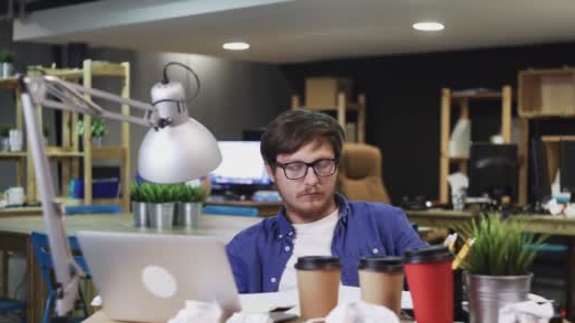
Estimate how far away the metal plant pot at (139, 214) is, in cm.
491.4
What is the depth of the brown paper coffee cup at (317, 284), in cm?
200.0
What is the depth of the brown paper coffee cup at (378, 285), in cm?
195.1
